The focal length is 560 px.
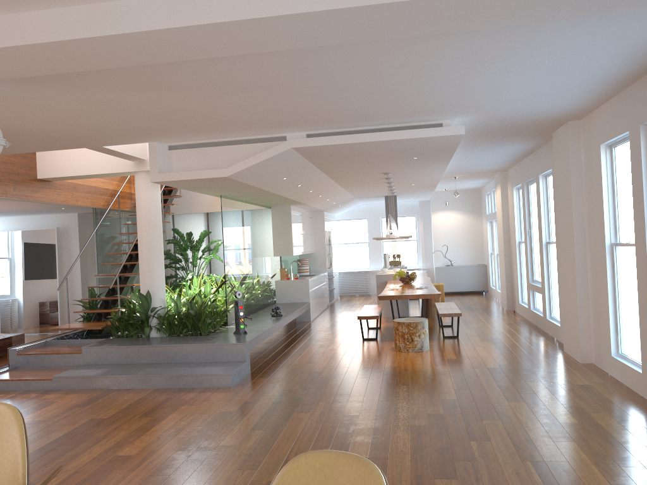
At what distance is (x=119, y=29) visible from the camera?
9.52ft

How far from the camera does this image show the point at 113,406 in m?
5.49

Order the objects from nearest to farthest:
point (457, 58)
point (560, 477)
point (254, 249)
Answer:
1. point (560, 477)
2. point (457, 58)
3. point (254, 249)

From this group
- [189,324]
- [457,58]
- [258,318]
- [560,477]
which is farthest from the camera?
[258,318]

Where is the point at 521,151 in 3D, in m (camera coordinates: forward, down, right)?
(8.40, -1.36, 2.97)

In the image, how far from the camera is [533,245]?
9239mm

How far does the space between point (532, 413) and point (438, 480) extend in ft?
5.12

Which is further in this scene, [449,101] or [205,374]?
[205,374]

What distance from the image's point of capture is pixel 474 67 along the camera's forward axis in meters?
4.06

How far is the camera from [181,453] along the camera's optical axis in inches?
162

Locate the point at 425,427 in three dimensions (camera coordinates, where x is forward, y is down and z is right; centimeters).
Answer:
(439, 145, 80)

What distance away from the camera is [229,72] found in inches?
153

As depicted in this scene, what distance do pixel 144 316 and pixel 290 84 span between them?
13.9ft

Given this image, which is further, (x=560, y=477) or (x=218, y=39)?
(x=560, y=477)

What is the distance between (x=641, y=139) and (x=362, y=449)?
134 inches

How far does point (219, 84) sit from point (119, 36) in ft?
4.16

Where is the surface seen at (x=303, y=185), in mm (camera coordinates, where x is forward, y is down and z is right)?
(8646, -873, -307)

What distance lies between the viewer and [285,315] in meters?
8.97

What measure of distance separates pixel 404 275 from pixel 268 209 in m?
2.92

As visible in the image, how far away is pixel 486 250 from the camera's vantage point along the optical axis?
1425 centimetres

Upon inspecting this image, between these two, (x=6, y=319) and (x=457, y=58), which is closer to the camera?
(x=457, y=58)

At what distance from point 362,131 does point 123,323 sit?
160 inches

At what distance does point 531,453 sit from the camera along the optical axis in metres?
3.77
